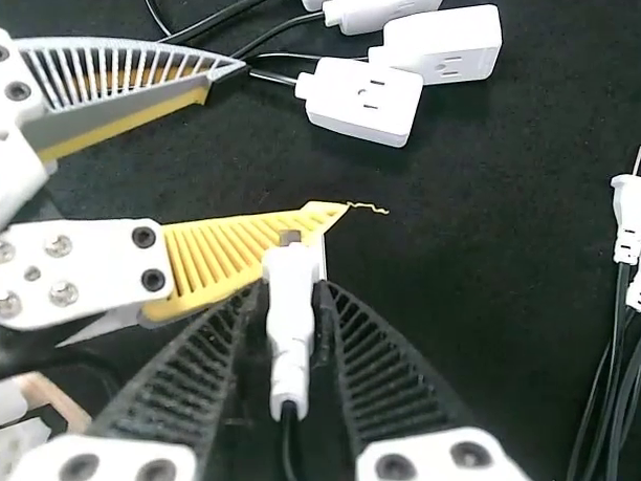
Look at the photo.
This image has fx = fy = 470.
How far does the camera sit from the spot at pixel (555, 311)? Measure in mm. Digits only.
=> 207
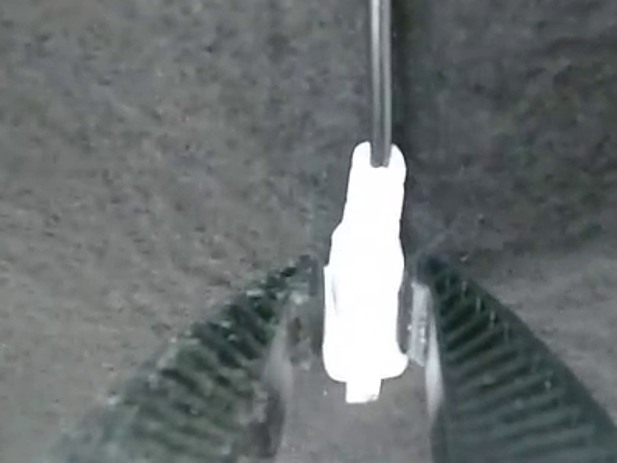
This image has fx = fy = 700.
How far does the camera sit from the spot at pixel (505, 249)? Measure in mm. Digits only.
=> 122
